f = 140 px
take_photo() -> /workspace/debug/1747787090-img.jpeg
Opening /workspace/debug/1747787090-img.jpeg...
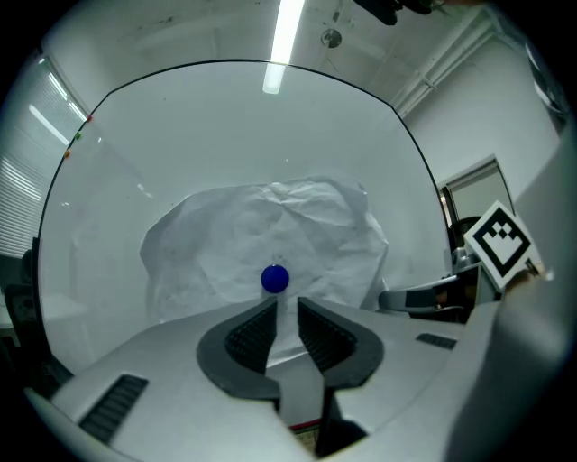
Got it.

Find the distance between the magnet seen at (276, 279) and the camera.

13.4cm

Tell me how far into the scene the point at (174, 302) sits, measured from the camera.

11.0cm

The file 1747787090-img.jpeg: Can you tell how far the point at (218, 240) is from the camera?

13.6cm

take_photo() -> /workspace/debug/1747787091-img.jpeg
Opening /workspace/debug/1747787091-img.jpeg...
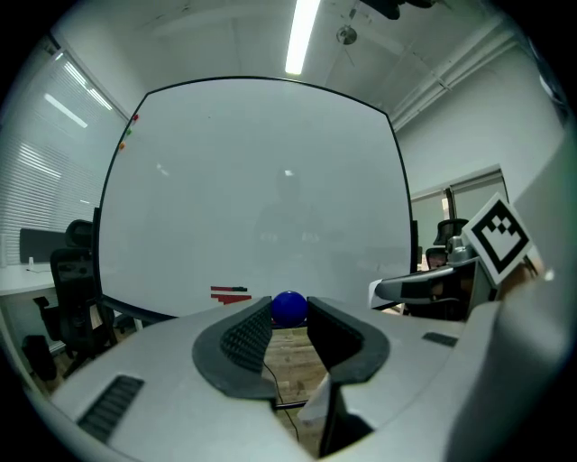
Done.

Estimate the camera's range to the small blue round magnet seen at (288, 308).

10.1cm

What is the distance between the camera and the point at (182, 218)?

30.2cm

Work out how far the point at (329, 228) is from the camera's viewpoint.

36.9cm

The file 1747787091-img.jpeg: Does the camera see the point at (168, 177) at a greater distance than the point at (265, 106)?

No

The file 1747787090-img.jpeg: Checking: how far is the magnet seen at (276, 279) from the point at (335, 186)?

15.1cm

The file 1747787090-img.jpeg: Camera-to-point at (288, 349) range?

12.7cm

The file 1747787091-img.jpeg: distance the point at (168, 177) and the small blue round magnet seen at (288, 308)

45.2cm

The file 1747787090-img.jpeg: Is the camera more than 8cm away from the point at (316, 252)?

Yes

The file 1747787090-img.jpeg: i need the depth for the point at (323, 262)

15.8cm

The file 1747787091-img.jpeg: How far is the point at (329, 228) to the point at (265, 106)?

45.3cm

